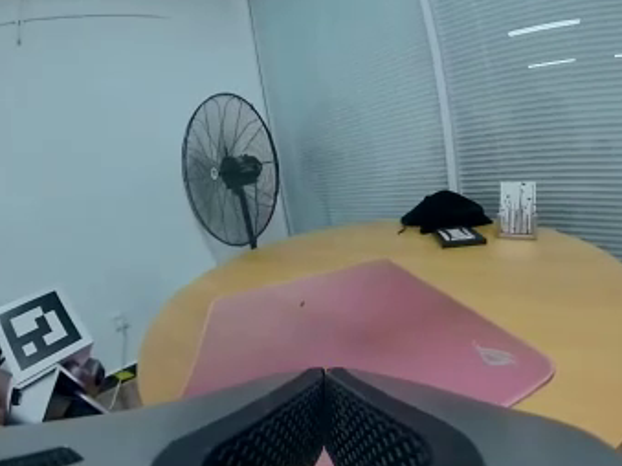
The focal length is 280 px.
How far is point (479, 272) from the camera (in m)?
0.48
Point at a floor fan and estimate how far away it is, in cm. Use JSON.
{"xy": [228, 153], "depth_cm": 132.7}
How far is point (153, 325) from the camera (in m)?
0.46
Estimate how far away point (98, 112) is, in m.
1.09
